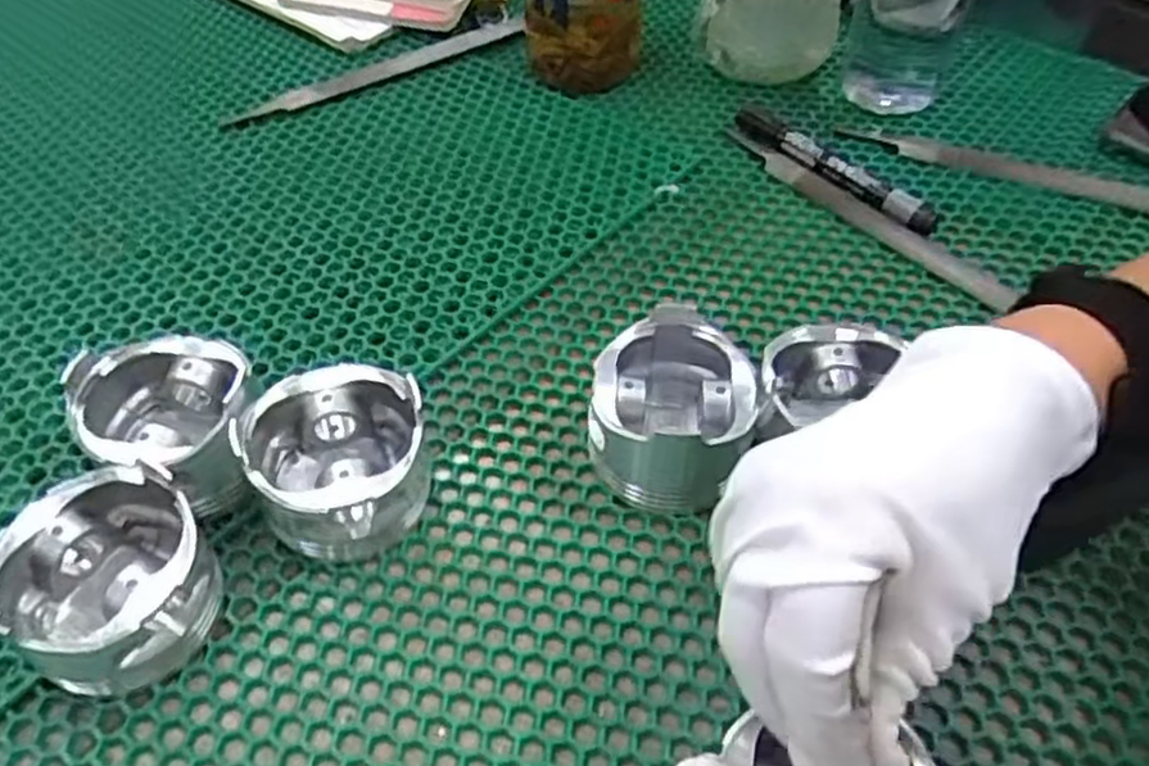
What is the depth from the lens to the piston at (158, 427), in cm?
37.8
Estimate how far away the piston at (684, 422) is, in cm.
38.5
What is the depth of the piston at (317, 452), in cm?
37.0
